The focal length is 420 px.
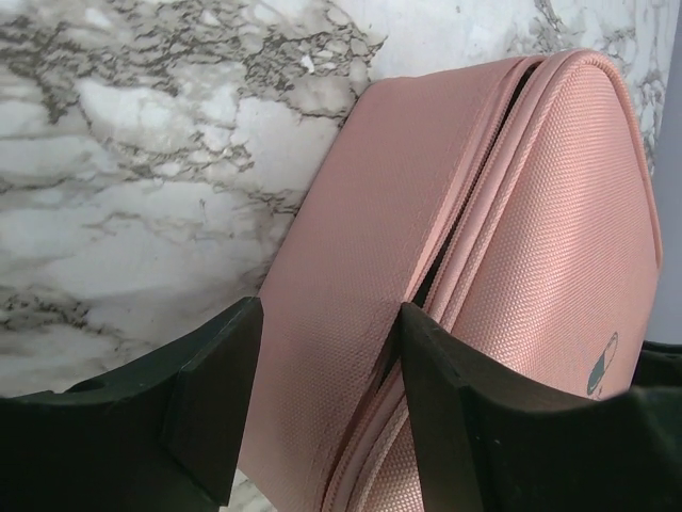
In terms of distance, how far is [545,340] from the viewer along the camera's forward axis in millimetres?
156

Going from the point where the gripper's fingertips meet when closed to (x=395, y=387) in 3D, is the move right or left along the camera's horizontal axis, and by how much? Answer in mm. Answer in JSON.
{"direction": "right", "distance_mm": 23}

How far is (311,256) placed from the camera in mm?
179

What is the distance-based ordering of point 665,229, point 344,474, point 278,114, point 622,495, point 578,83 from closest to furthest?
point 622,495
point 344,474
point 578,83
point 278,114
point 665,229

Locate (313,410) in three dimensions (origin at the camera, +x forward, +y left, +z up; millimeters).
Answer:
(142, 10, -51)

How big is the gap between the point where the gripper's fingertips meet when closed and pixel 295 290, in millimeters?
29

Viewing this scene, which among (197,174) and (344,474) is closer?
(344,474)

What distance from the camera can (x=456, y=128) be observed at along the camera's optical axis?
163mm

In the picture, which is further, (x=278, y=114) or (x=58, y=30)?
(x=278, y=114)

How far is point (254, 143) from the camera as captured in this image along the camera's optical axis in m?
0.187

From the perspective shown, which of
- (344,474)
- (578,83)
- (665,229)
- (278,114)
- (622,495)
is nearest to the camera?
(622,495)

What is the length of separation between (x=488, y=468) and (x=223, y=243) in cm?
14.9

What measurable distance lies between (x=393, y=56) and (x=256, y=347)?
0.181 metres

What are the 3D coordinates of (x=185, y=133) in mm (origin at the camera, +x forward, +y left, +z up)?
(167, 63, 51)

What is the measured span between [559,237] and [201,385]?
13.2 cm

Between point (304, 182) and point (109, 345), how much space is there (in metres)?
0.111

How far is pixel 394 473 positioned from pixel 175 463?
0.248ft

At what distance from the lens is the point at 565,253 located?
0.512 ft

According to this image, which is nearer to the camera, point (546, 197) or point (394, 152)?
point (546, 197)

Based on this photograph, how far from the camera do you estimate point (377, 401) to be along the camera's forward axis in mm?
135

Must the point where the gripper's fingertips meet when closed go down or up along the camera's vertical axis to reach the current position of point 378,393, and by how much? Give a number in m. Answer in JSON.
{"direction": "down", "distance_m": 0.024}

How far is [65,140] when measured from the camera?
0.141 m

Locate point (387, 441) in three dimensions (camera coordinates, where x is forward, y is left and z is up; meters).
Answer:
(0.128, -0.013, -0.055)

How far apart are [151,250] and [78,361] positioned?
0.048m

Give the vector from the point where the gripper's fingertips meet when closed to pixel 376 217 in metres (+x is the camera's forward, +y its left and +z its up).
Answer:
(0.016, -0.019, 0.036)

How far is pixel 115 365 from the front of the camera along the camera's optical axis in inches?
6.40

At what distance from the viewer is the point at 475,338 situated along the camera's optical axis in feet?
0.473
